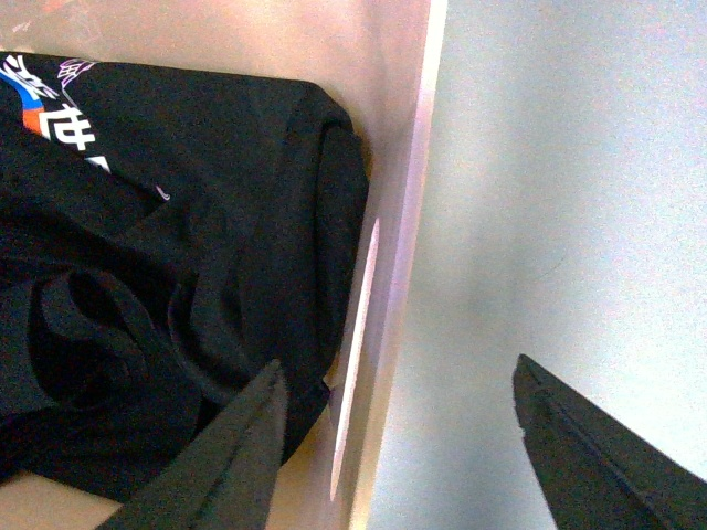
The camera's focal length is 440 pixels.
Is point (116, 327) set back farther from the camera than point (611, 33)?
no
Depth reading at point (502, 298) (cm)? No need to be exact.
approximately 29 cm
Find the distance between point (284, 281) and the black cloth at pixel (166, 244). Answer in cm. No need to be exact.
approximately 9 cm
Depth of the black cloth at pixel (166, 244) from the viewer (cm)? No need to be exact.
approximately 23 cm
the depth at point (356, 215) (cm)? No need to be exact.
approximately 19 cm
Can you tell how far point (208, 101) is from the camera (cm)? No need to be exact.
approximately 20 cm
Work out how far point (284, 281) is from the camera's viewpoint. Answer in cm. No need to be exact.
approximately 18 cm
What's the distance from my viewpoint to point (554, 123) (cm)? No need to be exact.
approximately 29 cm
